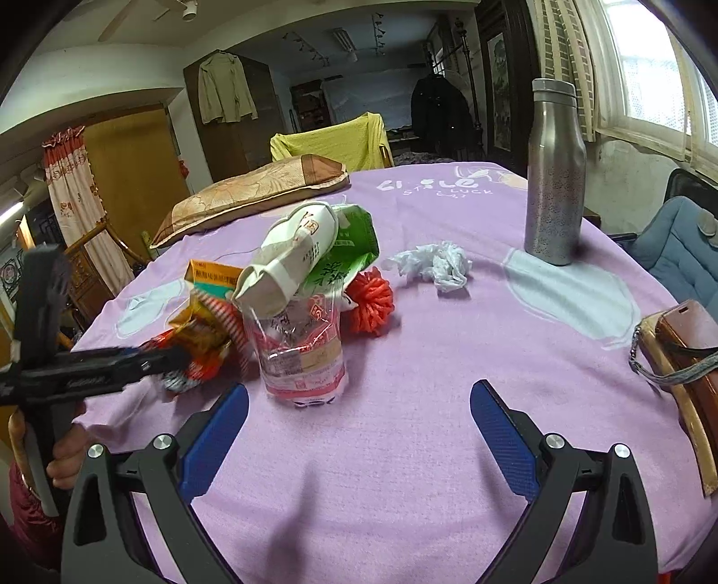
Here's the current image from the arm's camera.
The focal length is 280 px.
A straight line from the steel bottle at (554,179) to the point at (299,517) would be 35.9 centimetres long.
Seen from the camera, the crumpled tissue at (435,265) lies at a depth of 26.0 centimetres.
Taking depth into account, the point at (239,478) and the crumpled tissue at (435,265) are 24.5 centimetres apart.
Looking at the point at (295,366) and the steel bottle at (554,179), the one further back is the steel bottle at (554,179).
